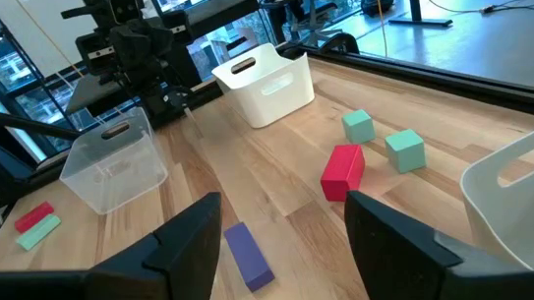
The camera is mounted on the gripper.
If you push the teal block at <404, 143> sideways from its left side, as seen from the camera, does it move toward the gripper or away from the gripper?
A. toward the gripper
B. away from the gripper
B
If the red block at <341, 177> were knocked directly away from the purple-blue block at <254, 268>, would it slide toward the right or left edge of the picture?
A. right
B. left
A
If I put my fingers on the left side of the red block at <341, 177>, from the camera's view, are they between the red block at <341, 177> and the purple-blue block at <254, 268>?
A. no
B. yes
B
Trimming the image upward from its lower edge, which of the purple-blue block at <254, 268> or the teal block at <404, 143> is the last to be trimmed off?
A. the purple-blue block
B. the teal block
B
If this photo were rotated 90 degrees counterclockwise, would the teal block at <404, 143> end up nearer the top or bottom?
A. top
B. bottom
A
